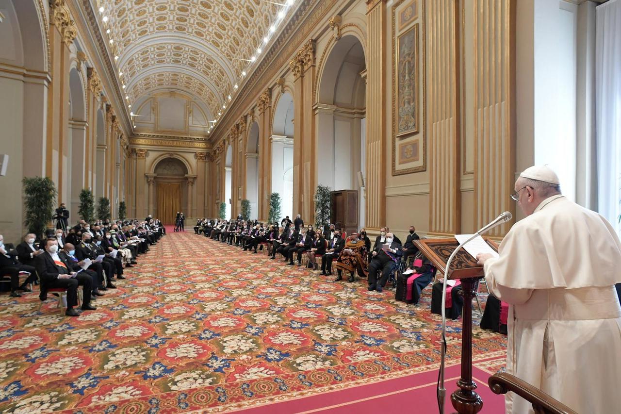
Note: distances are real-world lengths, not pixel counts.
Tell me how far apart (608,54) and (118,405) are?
825 centimetres

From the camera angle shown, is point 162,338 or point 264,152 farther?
point 264,152

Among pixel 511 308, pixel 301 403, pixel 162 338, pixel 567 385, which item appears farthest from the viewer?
pixel 162 338

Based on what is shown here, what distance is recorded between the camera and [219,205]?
32000 mm

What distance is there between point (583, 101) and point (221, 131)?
27.4 m

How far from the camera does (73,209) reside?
14430 millimetres

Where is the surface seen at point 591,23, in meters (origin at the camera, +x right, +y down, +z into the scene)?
(4.92, -3.22, 6.47)

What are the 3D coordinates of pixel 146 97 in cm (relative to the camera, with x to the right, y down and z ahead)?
(-1443, -962, 3250)

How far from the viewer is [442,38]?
7742mm

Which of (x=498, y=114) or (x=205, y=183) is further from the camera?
(x=205, y=183)

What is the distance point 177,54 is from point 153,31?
368cm

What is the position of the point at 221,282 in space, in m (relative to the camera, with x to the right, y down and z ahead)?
(-1.77, 1.50, 7.37)

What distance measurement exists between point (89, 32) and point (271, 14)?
7.47 meters

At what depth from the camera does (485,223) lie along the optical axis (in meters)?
6.61

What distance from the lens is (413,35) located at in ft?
28.8

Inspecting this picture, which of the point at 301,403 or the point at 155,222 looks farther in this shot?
the point at 155,222

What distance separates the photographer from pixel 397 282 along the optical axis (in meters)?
5.99

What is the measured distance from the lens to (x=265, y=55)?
18.0 metres

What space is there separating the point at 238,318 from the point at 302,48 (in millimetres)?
11987

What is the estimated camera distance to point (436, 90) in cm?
791

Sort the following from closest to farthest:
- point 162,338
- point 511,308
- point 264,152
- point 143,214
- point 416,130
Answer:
1. point 511,308
2. point 162,338
3. point 416,130
4. point 264,152
5. point 143,214

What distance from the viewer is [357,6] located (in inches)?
434

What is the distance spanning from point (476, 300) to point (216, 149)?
102 feet
